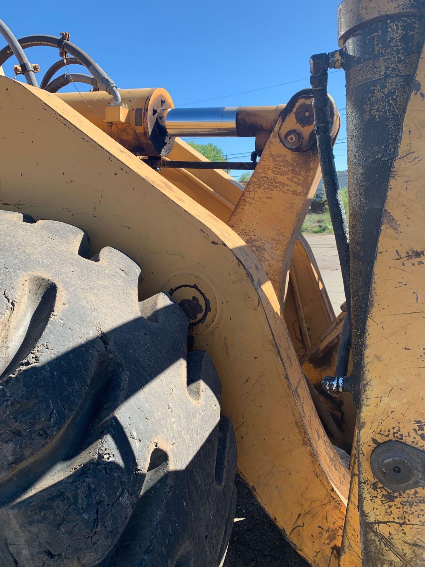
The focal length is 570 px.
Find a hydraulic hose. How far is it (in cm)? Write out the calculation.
Position in the image: (330, 166)
Endpoints: (314, 55), (351, 319)
Size in the image = sqrt((351 - 314)^2 + (319 - 55)^2) = 267 px
Physical size ≈ 72.0 cm
Distance from the camera = focal length * physical size / size in the image = 570 * 72.0 / 267 = 153.7 cm
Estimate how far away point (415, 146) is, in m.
1.48
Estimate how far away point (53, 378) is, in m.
1.46
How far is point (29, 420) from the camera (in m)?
1.46
